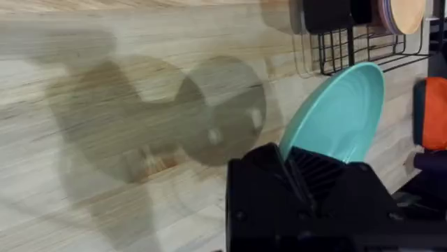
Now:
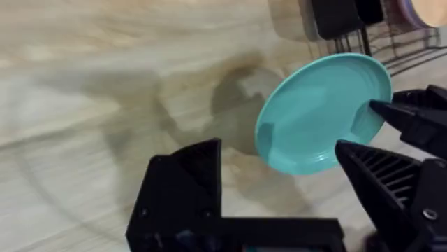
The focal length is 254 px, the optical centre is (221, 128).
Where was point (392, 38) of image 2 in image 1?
[368, 40]
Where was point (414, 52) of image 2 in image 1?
[384, 56]
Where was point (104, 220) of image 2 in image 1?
[53, 217]
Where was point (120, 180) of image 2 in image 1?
[75, 172]
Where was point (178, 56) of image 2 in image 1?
[155, 31]
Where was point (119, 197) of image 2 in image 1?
[72, 191]
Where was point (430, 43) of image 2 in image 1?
[398, 49]
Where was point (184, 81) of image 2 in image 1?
[159, 62]
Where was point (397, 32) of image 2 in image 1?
[373, 35]
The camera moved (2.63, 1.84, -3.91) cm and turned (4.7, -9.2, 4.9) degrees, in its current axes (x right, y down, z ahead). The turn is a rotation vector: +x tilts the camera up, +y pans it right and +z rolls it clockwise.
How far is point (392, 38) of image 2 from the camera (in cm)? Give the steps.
In image 1: (368, 40)
Lens distortion: small
With the camera's turn undone = (368, 40) rotated by (-4.7, 9.2, -4.9) degrees = (415, 39)
Disparity in x = 415 − 392 = 23 px
Pixels from centre = 415 − 221 = 194 px
Depth = (focal length × move right − pixels from centre × move ahead) ÷ disparity = (254 × 2.63 − 194 × (-3.91)) ÷ 23 = (668.02 − (-758.54)) ÷ 23 = 1426.56 ÷ 23 = 62.0 cm
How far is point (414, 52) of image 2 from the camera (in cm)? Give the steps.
In image 1: (384, 56)
Lens distortion: small
With the camera's turn undone = (384, 56) rotated by (-4.7, 9.2, -4.9) degrees = (437, 54)
Disparity in x = 437 − 414 = 23 px
Pixels from centre = 437 − 221 = 216 px
Depth = (focal length × move right − pixels from centre × move ahead) ÷ disparity = (254 × 2.63 − 216 × (-3.91)) ÷ 23 = (668.02 − (-844.56)) ÷ 23 = 1512.58 ÷ 23 = 65.8 cm
